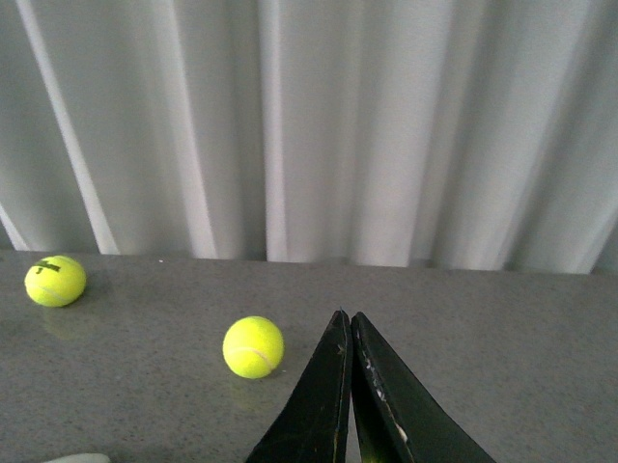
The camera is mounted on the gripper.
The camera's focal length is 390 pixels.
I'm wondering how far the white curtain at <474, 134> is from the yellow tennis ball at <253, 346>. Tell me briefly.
approx 41.4 cm
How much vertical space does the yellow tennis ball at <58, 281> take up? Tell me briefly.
Its top is 6.7 cm up.
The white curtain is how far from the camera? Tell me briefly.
I'd say 54.0 cm.
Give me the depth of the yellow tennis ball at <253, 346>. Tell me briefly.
That's 40.3 cm.
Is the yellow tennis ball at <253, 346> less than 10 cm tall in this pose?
yes
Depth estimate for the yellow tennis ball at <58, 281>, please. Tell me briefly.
Its depth is about 49.0 cm.
